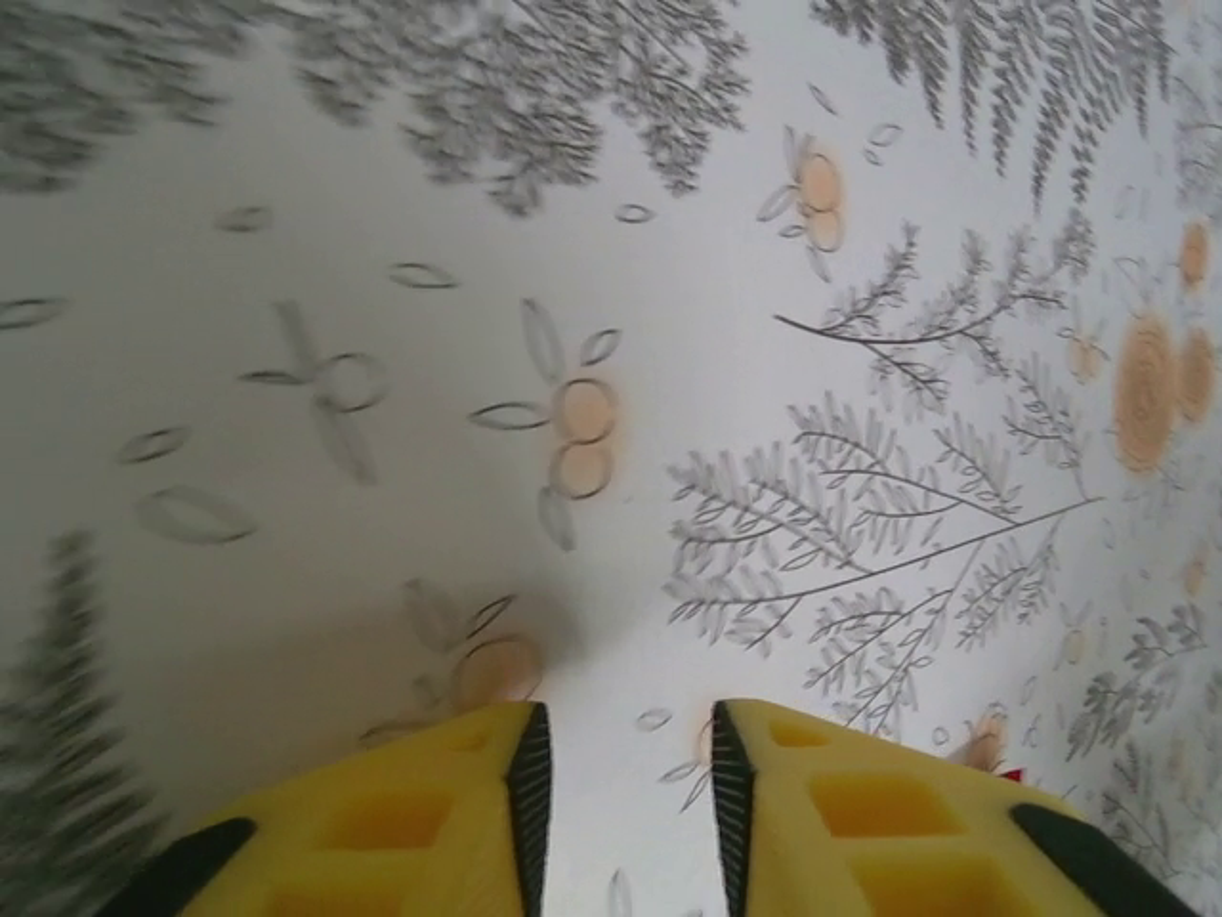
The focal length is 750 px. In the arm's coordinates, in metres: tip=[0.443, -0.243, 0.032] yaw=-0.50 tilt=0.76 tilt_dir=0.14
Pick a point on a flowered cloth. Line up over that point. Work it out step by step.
Flowered cloth: at (285, 287)
Spot straight below the gripper: (575, 704)
Gap right in the image ≈ -0.037 m
Gap up in the image ≈ 0.054 m
Image right, in the arm's axes = (cos(yaw), sin(yaw)) = (cos(-0.50), sin(-0.50)) = (0.878, -0.479)
Image up, in the arm's axes = (-sin(yaw), cos(yaw)) = (0.479, 0.878)
Move = gap right × image right + gap up × image up = -0.037 × (0.878, -0.479) + 0.054 × (0.479, 0.878) = (-0.007, 0.065) m
Goal = tip + move = (0.443, -0.243) + (-0.007, 0.065) = (0.436, -0.178) m
Distance to move = √((-0.007)² + 0.065²) = 0.065 m
Lined up before moving (within 0.02 m)? 0.065 ≥ 0.02, so no
